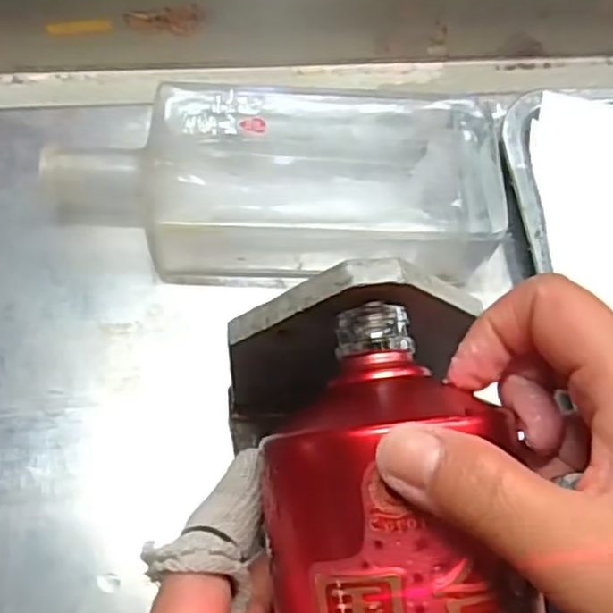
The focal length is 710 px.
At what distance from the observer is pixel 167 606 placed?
202 millimetres

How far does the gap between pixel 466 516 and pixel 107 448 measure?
0.205 meters

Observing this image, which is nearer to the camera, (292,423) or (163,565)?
(163,565)

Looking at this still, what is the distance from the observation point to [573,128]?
0.412 meters

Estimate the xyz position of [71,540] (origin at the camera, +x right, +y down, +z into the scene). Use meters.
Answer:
(-0.102, 0.102, 0.308)

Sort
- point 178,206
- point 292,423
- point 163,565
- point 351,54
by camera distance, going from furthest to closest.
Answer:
point 351,54
point 178,206
point 292,423
point 163,565

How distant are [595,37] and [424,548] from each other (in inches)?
16.01

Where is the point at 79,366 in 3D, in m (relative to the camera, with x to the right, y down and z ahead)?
(-0.110, 0.029, 0.345)

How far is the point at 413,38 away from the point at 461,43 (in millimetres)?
33

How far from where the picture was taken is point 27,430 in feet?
1.074

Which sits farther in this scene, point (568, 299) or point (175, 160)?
point (175, 160)

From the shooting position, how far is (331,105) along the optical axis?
0.360 meters

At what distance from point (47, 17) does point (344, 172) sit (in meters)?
0.209

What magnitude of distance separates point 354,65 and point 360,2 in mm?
56

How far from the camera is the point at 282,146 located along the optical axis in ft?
1.142

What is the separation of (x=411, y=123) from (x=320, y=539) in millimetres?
228

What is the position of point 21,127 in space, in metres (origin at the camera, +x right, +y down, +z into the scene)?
(-0.162, -0.102, 0.404)

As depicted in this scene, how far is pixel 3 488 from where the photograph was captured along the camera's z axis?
31.6 centimetres

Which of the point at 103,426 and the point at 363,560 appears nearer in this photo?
the point at 363,560

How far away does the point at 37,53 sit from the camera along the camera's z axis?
43.6 centimetres

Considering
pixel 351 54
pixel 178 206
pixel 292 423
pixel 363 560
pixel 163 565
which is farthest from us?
pixel 351 54

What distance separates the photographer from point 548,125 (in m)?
0.411

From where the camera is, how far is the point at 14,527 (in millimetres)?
309
